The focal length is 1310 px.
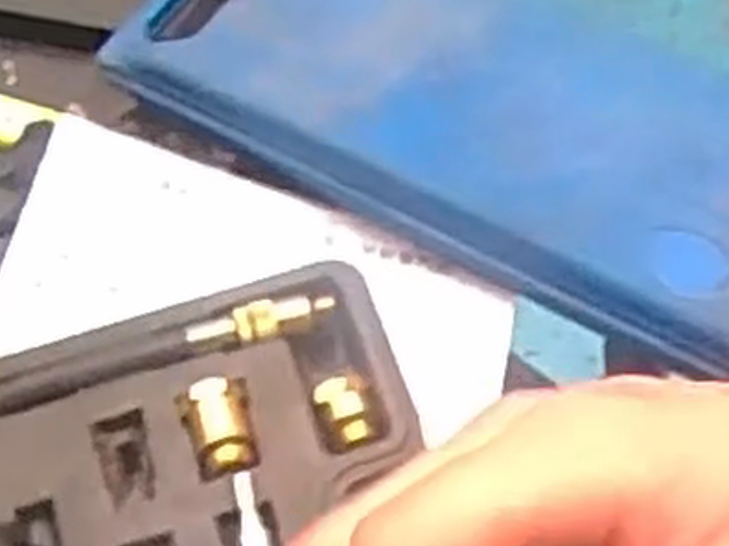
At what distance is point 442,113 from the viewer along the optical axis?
548 millimetres

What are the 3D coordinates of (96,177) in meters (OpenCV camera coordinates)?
(-0.112, -0.040, 0.544)

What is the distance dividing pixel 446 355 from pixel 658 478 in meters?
0.303

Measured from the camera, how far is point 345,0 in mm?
583

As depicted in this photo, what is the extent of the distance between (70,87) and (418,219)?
201 mm

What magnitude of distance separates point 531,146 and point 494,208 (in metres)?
0.033

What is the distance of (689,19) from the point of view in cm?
198.3

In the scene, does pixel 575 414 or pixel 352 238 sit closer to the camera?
pixel 575 414

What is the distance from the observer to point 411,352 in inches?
22.22

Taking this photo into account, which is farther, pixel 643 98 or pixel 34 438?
pixel 643 98

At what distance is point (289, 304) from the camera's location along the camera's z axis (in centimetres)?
49.4

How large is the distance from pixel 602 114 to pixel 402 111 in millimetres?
86

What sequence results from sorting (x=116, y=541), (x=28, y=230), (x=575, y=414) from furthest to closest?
(x=28, y=230) → (x=116, y=541) → (x=575, y=414)

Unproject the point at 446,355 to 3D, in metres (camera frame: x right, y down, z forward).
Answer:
(0.034, 0.035, 0.559)

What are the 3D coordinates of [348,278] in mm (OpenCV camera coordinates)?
(-6, 2, 493)

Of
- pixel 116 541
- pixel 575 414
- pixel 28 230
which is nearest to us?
pixel 575 414

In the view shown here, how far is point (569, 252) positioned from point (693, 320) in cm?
5.4

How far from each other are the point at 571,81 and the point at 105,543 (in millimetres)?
274

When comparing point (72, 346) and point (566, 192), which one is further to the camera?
point (566, 192)

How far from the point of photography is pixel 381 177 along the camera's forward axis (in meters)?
0.543

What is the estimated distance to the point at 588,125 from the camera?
1.815ft

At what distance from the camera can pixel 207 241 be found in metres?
0.556

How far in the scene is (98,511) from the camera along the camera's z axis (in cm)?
45.6
